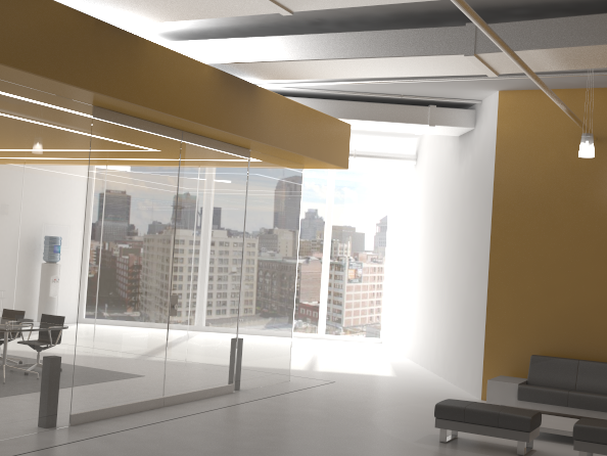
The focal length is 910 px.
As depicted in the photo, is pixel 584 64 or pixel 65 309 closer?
pixel 65 309

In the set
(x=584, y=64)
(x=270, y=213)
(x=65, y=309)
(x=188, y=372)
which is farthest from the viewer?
(x=270, y=213)

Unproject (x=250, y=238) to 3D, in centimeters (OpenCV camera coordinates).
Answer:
(-73, 15, 1241)

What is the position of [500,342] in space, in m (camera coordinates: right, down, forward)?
(2.80, 1.63, 13.31)

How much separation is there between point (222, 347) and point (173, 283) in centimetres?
153

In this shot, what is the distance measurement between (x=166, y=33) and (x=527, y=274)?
6.15m

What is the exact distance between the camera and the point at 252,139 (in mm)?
11287

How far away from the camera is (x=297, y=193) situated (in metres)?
13.7

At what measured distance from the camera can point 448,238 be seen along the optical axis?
626 inches

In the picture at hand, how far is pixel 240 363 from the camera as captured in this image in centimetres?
1230

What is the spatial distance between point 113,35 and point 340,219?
13.2 metres

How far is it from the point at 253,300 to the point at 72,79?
5257 millimetres

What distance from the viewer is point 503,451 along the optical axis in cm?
969

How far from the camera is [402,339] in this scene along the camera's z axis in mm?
19143

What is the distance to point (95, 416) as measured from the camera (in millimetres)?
9444

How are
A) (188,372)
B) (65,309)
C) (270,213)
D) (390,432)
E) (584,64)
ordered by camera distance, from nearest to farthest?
(65,309)
(584,64)
(390,432)
(188,372)
(270,213)

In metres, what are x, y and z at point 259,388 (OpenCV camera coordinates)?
(-0.63, 2.25, 12.78)

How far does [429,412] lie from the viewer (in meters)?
11.9

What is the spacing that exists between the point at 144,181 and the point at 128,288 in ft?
4.00

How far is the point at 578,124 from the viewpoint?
38.0ft

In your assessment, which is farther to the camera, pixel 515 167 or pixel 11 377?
pixel 515 167

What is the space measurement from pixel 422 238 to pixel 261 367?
239 inches

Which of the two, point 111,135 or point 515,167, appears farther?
point 515,167
